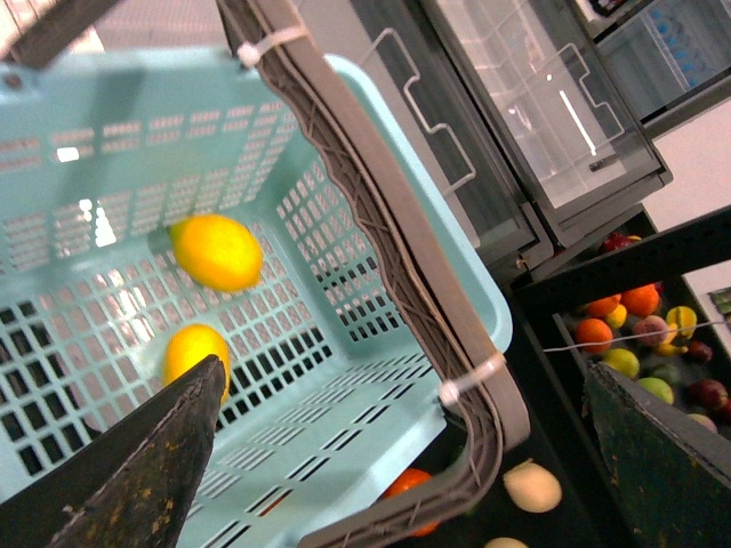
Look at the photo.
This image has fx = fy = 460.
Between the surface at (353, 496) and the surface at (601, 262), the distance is sixty-five centimetres.
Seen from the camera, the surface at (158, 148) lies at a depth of thirty-two centimetres.
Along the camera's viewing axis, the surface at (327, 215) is forty-six centimetres out.
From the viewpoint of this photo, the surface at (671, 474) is eight centimetres away.
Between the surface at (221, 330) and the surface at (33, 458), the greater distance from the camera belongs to the surface at (221, 330).
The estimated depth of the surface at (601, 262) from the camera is seventy-three centimetres.
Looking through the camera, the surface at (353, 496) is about twenty-three centimetres away.
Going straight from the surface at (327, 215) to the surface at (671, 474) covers forty centimetres.
